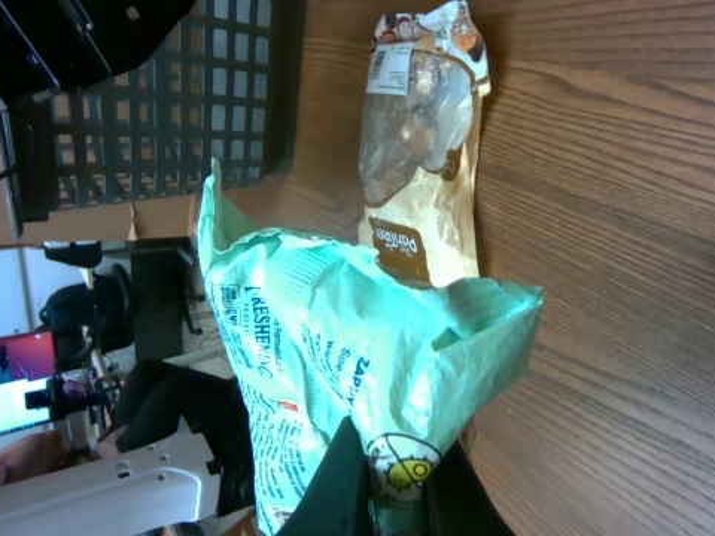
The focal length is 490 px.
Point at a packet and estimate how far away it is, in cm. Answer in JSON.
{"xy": [426, 87], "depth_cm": 37.1}
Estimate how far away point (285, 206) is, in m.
0.624
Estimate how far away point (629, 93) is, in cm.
27.3
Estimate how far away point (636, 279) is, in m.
0.281
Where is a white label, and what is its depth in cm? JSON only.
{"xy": [391, 57], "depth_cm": 38.1}
